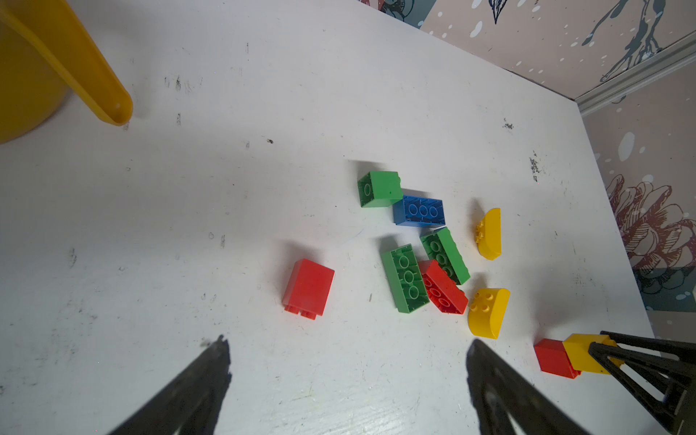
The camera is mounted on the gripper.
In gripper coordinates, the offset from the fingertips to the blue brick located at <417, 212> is 8.6 centimeters to the right, 4.5 centimeters down and 20.3 centimeters forward.
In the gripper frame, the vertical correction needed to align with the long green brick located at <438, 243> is 7.7 centimeters down.
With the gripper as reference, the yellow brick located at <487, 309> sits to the right.
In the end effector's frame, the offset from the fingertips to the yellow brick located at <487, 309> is 17.2 centimeters to the right, 14.5 centimeters down and 15.4 centimeters forward.
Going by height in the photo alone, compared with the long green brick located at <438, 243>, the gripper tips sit lower.
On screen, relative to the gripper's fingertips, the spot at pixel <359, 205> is higher.
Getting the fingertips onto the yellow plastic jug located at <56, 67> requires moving 15.8 centimeters to the left, 9.4 centimeters up and 9.0 centimeters forward.
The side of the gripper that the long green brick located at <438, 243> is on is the right.
